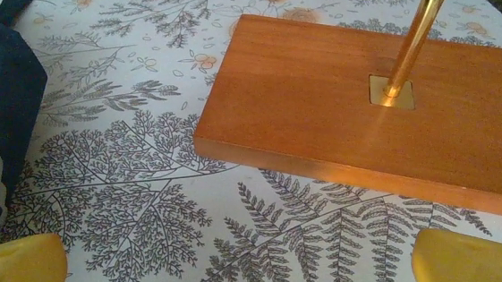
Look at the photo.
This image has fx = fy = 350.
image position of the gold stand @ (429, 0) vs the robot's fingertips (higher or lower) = higher
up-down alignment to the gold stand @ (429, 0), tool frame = 53mm up
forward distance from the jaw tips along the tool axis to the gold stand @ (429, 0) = 100mm
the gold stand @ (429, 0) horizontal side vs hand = right
